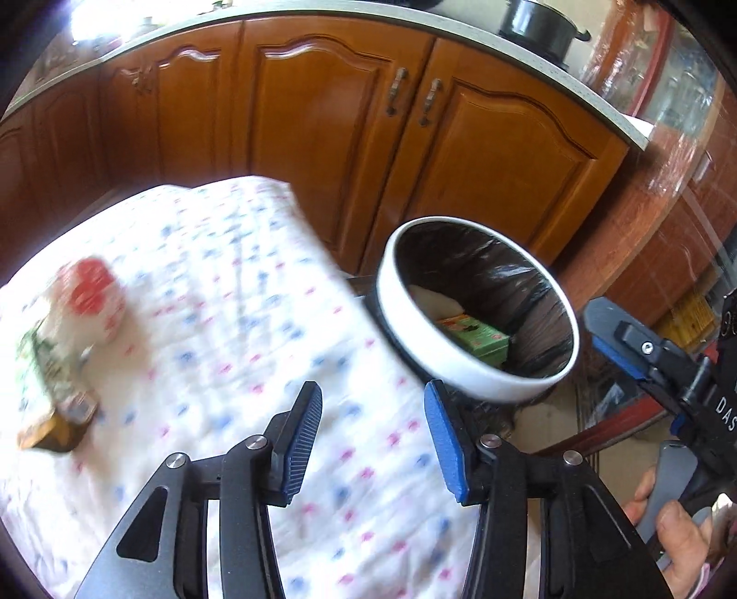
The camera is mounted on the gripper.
The 3D distance between pixel [273, 388] and pixel [278, 244] comes to 12.3 cm.
Relative to the camera, pixel [157, 250] sits at a depth of 18.8 cm.
Pixel [172, 273] and pixel [278, 244] differ in depth, and the closer of them is pixel [172, 273].
The camera depth at pixel [273, 388] is 14.5 cm.
The distance between the lens and pixel [507, 192] is 46.0 cm.
Pixel [507, 192] and pixel [157, 250] are 53.1 cm apart.
Seen from the camera, pixel [544, 502] lies at a depth of 5.8 cm.
The distance between the lens and pixel [266, 309] is 17.6 cm.
